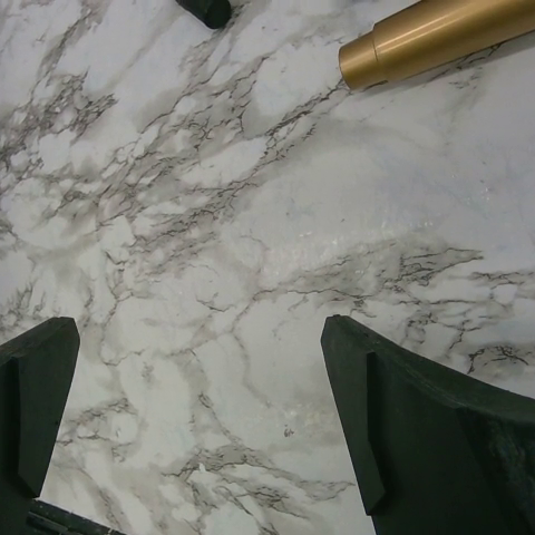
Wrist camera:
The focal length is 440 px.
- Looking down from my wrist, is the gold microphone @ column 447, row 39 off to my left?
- No
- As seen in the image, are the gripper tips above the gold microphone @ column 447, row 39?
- No
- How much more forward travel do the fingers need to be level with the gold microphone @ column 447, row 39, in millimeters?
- About 130 mm
